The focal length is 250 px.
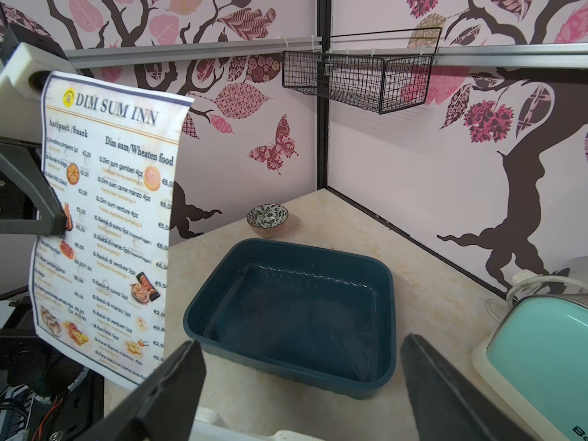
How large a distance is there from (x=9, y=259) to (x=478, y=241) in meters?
1.083

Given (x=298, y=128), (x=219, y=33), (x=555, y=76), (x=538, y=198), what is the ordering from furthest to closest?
(x=298, y=128) → (x=219, y=33) → (x=538, y=198) → (x=555, y=76)

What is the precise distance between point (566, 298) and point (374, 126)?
0.541 metres

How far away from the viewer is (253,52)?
2.030 ft

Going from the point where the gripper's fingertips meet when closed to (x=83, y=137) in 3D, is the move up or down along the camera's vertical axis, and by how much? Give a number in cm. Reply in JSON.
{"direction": "up", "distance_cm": 10.0}

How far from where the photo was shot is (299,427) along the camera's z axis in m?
0.364

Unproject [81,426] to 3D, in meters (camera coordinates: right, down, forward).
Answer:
(-0.306, 0.277, 0.377)

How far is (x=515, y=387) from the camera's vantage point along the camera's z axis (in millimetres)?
346

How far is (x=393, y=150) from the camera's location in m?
0.669

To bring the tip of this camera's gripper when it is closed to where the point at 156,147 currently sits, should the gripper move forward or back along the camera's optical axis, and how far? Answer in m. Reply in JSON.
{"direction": "forward", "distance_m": 0.046}

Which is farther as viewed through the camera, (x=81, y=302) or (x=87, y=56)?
(x=87, y=56)

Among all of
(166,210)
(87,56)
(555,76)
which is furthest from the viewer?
(87,56)

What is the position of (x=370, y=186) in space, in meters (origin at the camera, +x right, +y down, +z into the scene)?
(0.244, -0.103, 0.777)

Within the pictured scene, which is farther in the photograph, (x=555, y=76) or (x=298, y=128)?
(x=298, y=128)

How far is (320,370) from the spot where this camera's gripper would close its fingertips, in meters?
0.375

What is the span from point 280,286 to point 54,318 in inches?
15.53

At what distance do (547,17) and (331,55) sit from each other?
447 millimetres

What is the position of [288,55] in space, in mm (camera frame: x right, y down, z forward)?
(-15, -435, 685)

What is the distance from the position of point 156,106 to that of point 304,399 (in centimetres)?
41.5

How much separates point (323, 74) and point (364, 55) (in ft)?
0.514

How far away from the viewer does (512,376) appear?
348 mm

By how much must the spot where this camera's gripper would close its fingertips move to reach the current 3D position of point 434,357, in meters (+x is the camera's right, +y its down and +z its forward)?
(0.040, -0.008, -0.020)

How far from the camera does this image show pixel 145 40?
53.9 centimetres

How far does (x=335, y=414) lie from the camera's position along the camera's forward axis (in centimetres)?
37.2

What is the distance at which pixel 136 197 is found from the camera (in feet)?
0.506

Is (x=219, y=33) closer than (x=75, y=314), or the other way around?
(x=75, y=314)

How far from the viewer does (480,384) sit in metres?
0.388
